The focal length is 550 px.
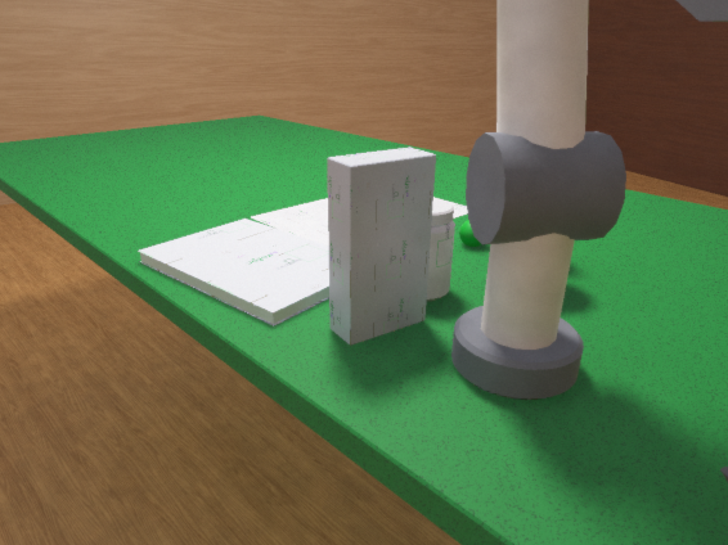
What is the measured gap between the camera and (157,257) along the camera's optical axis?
25.44 inches

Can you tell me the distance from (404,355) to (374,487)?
81.9cm

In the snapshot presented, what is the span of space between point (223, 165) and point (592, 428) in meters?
0.944

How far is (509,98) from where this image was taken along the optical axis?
387 mm

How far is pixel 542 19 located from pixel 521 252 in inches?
6.22

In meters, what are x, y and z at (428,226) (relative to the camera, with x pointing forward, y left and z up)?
(0.502, -0.060, 0.042)

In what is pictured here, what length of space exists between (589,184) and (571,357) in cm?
13.7

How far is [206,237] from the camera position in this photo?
2.334 feet

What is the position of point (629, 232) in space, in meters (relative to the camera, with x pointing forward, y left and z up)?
(0.796, -0.389, 0.059)

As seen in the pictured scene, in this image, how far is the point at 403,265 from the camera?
501 mm

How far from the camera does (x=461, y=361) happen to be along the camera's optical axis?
1.474 feet

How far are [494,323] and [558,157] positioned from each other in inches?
5.46

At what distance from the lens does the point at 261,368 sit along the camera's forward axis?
469 mm

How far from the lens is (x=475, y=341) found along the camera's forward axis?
0.442m

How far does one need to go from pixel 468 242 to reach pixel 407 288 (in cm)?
23.2

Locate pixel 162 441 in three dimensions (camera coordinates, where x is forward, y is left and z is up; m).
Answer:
(1.328, 0.491, -0.414)

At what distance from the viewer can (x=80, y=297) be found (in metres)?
2.032

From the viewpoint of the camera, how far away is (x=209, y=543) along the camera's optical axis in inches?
41.91
